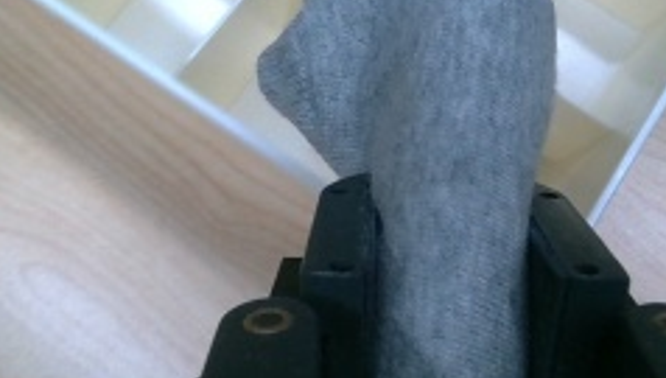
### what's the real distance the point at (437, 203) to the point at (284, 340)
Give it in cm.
3

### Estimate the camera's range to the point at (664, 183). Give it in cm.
22

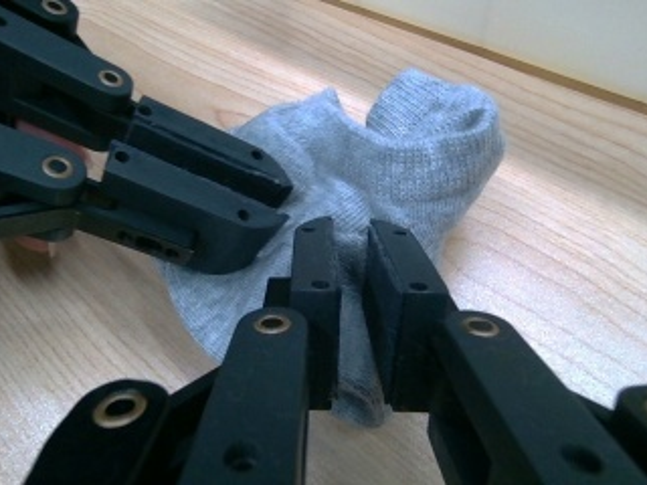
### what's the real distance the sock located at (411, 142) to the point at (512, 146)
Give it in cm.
7

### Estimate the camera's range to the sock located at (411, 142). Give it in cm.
9

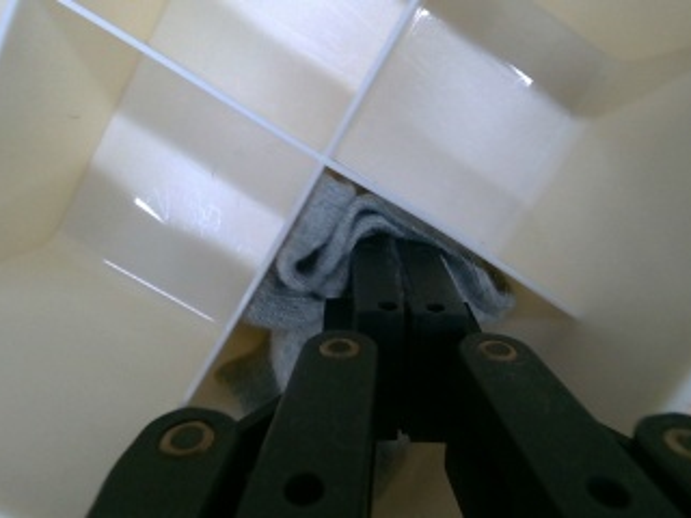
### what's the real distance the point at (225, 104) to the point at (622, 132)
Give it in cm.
10

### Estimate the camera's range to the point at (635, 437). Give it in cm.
5

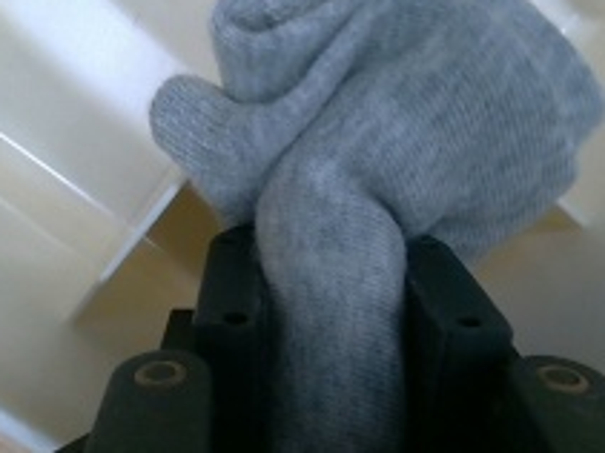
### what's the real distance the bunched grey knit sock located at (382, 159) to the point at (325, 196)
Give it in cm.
1

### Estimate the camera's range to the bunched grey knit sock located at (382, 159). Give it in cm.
9

